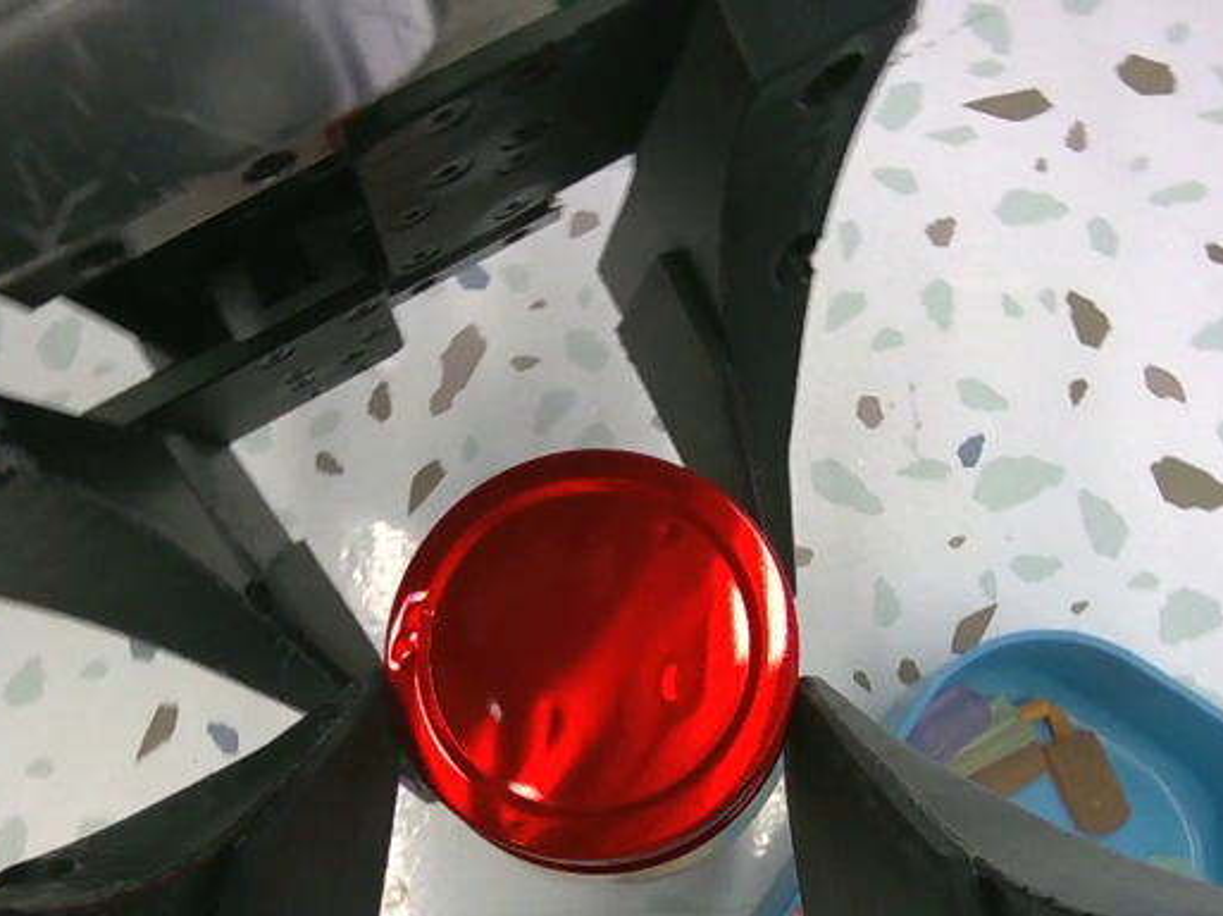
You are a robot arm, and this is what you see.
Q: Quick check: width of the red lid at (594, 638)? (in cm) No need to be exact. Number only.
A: 6
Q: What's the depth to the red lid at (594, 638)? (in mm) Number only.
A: 138
